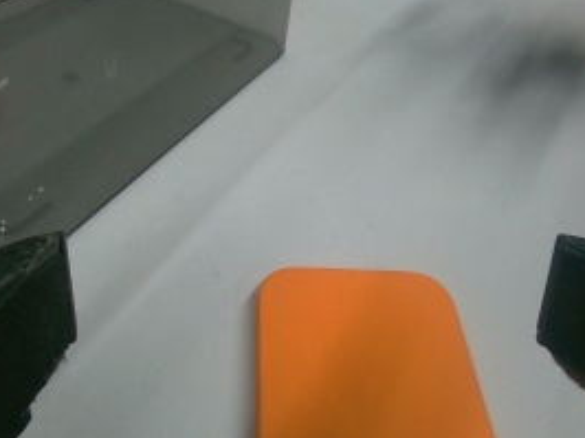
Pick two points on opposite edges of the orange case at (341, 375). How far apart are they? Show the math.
Real span ≈ 7.3 cm
Opposite edges: (260, 375), (473, 375)
Span in the image = 473 - 260 = 213 px
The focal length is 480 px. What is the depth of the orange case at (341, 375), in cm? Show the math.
Depth = focal length × real span / span in the image = 480 × 7.3 / 213 = 16.5 cm
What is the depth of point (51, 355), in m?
0.077
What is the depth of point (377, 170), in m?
0.241
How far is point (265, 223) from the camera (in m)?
0.213
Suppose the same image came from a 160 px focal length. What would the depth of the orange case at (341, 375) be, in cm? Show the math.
Depth = focal length × real span / span in the image = 160 × 7.3 / 213 = 5.5 cm
